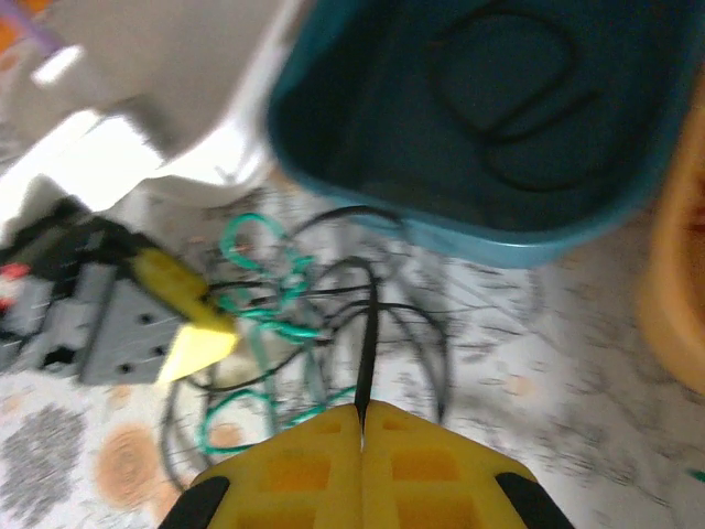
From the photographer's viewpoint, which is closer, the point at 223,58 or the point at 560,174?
the point at 560,174

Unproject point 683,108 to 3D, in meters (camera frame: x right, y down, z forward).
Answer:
(0.113, -0.054, 0.147)

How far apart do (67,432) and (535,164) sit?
0.974ft

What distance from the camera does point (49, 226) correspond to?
0.593 feet

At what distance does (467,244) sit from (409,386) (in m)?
0.078

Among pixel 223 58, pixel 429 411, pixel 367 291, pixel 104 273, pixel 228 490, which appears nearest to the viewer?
pixel 228 490

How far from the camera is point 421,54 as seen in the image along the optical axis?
0.853ft

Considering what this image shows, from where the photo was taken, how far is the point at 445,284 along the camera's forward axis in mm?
215

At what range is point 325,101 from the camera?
232 millimetres

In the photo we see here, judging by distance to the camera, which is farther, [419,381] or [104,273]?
[419,381]

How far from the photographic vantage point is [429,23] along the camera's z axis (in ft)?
0.873

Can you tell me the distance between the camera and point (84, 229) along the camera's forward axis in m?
0.186

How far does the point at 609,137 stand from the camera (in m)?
0.210

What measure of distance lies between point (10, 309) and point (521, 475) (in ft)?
0.560

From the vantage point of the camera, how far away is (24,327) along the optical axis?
0.503 feet

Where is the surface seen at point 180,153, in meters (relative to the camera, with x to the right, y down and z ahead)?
(-0.082, -0.051, 0.199)

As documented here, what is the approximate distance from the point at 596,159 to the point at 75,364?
26.0 cm

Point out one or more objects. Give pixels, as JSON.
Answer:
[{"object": "single black strand", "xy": [368, 331]}]
